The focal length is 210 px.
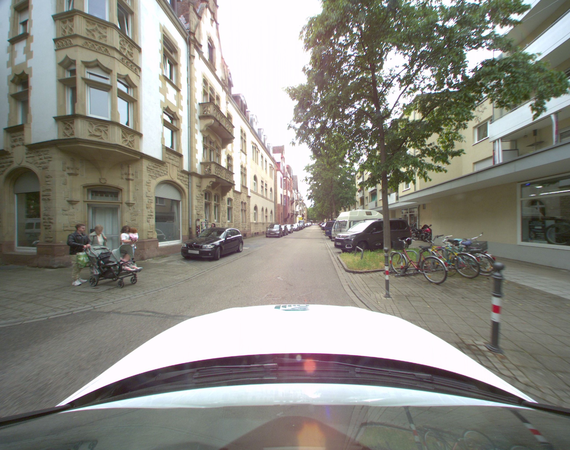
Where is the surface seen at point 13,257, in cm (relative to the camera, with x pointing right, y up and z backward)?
(-1092, -133, -846)

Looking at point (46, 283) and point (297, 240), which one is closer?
point (46, 283)

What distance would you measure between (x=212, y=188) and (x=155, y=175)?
5.00m

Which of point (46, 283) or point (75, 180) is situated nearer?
point (46, 283)

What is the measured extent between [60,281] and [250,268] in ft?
18.0

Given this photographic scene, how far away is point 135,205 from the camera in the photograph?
29.8 feet

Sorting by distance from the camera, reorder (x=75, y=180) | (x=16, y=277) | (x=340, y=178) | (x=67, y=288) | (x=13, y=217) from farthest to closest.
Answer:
(x=340, y=178), (x=13, y=217), (x=75, y=180), (x=16, y=277), (x=67, y=288)

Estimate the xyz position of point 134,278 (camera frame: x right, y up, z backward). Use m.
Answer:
(-4.37, -1.54, -6.02)

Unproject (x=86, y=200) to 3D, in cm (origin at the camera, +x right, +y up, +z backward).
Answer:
(-790, 89, -831)

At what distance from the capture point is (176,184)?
38.0 feet

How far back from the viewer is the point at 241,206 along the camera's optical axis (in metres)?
21.7

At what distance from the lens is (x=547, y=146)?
18.1 feet

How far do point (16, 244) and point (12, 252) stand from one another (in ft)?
1.11

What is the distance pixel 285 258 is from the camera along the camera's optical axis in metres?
10.2

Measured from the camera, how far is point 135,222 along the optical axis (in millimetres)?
9087

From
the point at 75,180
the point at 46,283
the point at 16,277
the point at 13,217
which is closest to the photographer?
the point at 46,283

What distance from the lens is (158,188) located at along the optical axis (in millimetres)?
10536

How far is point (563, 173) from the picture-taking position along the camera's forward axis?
6528 millimetres

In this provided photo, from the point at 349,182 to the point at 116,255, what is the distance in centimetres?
2799

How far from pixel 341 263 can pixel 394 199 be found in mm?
18332

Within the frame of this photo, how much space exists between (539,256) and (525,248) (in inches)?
21.6

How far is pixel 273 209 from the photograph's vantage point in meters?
36.5

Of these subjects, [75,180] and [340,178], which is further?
[340,178]
